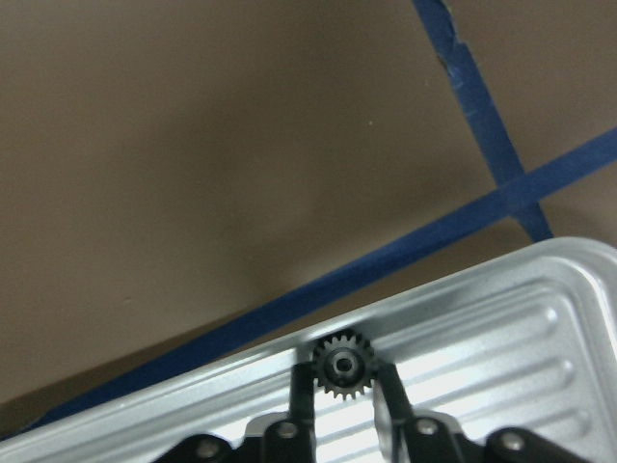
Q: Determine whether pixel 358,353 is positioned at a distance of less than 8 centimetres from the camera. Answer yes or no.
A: no
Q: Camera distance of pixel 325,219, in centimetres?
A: Looks like 15.3 centimetres.
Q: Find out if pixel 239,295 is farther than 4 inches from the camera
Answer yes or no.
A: yes
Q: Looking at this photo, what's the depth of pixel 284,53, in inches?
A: Looks like 5.8 inches.
